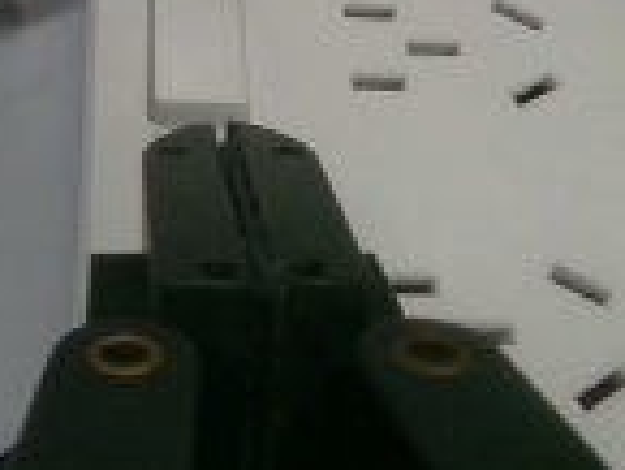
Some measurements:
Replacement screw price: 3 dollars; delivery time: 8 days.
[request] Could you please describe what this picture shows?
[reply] A dark gripper with two closed fingers is held over a white surface with many small dark slots, near a pale rectangular block.
[request] Quick one: depth of the white power strip at (415, 40) (mm)?
[reply] 145 millimeters
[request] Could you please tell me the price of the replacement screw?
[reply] The replacement screw costs 3 dollars.
[request] Compute the depth of point (484, 368) in camera coordinates. Answer in mm.
[reply] 75 millimeters
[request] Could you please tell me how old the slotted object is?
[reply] I'm afraid its age can't be told from the photo.
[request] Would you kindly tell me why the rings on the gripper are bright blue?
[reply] The rings on the gripper are actually brassy gold, not bright blue.
